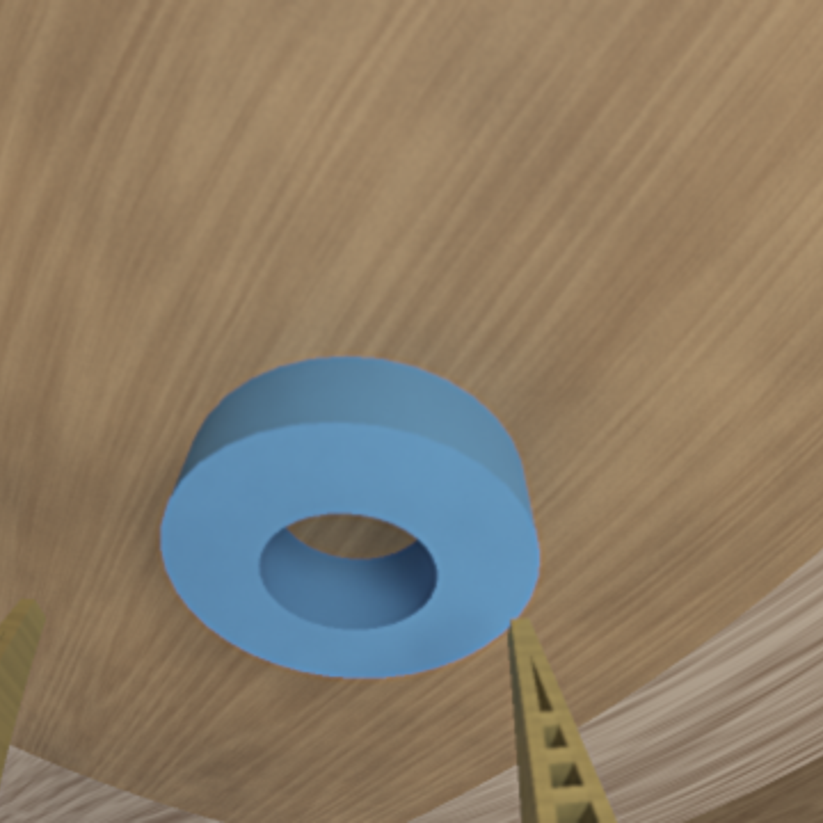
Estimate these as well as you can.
Q: I need the distance between the fingertips and the roll of tape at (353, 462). Tell me briefly.
A: approx 0.035 m
Q: How far laterally do the gripper fingers have to travel to be aligned with the point at (275, 252)? Tell me briefly.
A: Approximately 0.005 m to the right.
Q: Looking at the image, does the point at (776, 776) sit to the right of the end effector? (yes/no)
A: Yes.
Q: In the direction the gripper is pointing, how far off is the point at (275, 252)? Tell me briefly.
A: About 0.031 m along the axis.
